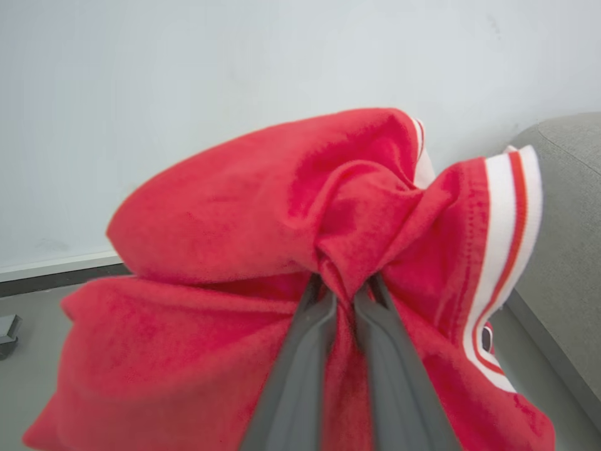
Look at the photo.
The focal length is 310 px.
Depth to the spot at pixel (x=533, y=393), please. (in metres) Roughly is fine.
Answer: 0.45 m
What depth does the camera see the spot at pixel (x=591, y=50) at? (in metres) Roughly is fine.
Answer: 0.52 m
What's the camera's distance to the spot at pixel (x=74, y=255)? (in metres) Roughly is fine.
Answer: 0.64 m
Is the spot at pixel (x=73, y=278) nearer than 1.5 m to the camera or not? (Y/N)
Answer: Y
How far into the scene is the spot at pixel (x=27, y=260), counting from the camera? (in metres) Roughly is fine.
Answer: 0.62 m
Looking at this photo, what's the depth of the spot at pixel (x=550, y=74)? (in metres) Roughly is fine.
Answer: 0.54 m
